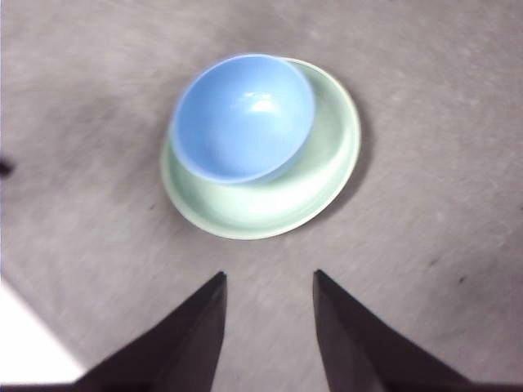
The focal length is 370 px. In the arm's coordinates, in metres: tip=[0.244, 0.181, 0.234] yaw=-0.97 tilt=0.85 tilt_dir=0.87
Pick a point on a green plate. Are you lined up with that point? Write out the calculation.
Green plate: pixel (265, 210)
Spot straight below the gripper: (340, 333)
Error right in the picture ≈ -0.061 m
Error up in the picture ≈ 0.111 m
Picture right, in the arm's axes = (cos(yaw), sin(yaw)) = (cos(-0.97), sin(-0.97)) = (0.565, -0.825)
Picture up, in the arm's axes = (-sin(yaw), cos(yaw)) = (0.825, 0.565)
Move = error right × picture right + error up × picture up = -0.061 × (0.565, -0.825) + 0.111 × (0.825, 0.565) = (0.057, 0.113) m
Goal = tip + move = (0.244, 0.181) + (0.057, 0.113) = (0.301, 0.294) m
Distance to move = √(0.057² + 0.113²) = 0.127 m
Lined up (within 0.02 m)? 0.127 ≥ 0.02, so no
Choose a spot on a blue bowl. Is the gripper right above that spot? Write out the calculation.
Blue bowl: pixel (242, 122)
Spot straight below the gripper: (340, 333)
Error right in the picture ≈ -0.084 m
Error up in the picture ≈ 0.210 m
Picture right, in the arm's axes = (cos(yaw), sin(yaw)) = (cos(-0.97), sin(-0.97)) = (0.565, -0.825)
Picture up, in the arm's axes = (-sin(yaw), cos(yaw)) = (0.825, 0.565)
Move = error right × picture right + error up × picture up = -0.084 × (0.565, -0.825) + 0.210 × (0.825, 0.565) = (0.126, 0.188) m
Goal = tip + move = (0.244, 0.181) + (0.126, 0.188) = (0.370, 0.369) m
Distance to move = √(0.126² + 0.188²) = 0.226 m
Lined up (within 0.02 m)? 0.226 ≥ 0.02, so no
